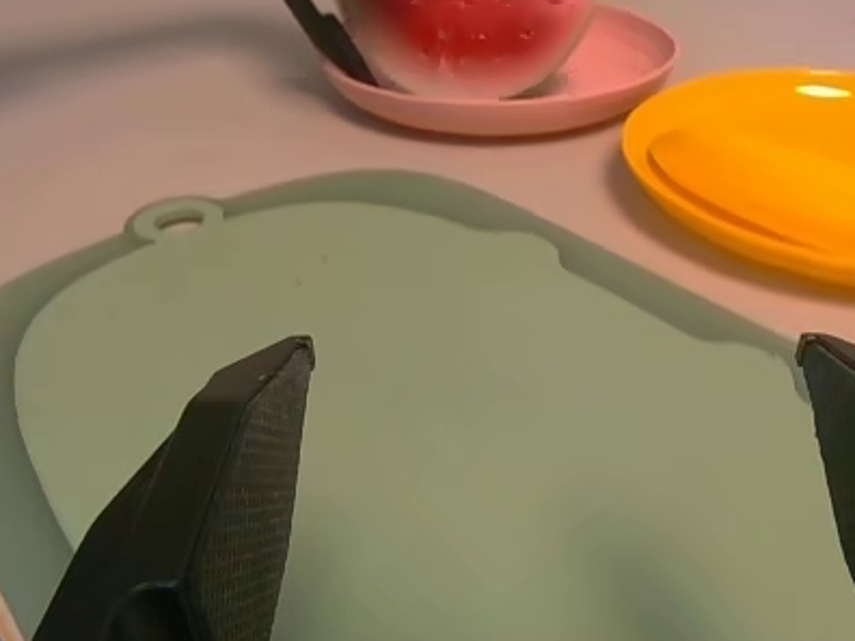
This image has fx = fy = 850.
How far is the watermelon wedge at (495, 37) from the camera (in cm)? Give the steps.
Actual span: about 11.2 cm
Edge pixels: (352, 36), (583, 38)
Span in the image = sqrt((583 - 352)^2 + (38 - 36)^2) = 231 px
Distance from the camera = focal length * actual span / span in the image = 850 * 11.2 / 231 = 41.2 cm
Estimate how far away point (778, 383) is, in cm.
25.2
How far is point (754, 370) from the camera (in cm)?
25.6
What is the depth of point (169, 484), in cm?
9.0
